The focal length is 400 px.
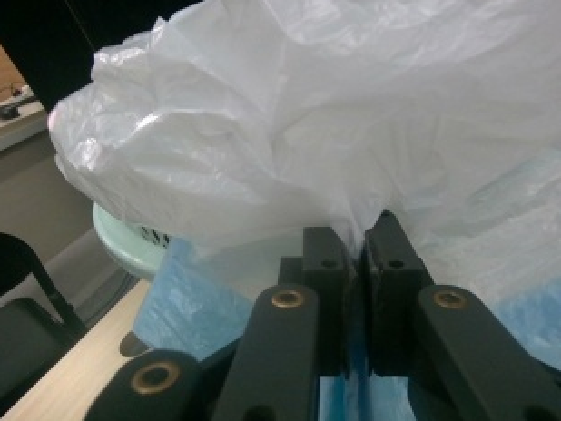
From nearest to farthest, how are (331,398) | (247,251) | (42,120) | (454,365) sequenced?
(454,365) < (331,398) < (247,251) < (42,120)

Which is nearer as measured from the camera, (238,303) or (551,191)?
(551,191)

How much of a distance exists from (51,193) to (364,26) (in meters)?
1.66

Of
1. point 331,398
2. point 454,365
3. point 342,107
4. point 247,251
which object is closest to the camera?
point 454,365

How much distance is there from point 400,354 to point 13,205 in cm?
164.3

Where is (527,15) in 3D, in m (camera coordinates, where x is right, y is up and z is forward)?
(0.069, 0.054, 0.104)

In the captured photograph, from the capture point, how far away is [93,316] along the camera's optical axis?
5.093 feet

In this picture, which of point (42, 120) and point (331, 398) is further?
point (42, 120)

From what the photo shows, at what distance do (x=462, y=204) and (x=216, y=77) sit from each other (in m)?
0.08

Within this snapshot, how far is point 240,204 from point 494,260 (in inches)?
3.23

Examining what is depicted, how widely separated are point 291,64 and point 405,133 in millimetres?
37

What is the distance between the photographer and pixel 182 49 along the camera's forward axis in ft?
0.39

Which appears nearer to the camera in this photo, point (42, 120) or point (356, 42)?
point (356, 42)

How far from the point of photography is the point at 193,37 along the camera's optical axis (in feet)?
0.39

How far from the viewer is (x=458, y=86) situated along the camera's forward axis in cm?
10.2

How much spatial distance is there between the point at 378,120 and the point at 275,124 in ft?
0.09

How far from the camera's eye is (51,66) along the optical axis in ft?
4.08

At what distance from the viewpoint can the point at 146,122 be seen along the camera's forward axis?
0.12 meters

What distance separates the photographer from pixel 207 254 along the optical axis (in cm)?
13.6

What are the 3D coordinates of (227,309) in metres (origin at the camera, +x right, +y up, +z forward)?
(-0.019, -0.037, 0.147)

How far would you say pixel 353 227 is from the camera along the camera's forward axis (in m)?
0.10

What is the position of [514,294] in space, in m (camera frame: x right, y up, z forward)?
(0.074, -0.027, 0.118)

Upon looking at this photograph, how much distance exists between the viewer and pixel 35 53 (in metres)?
1.21
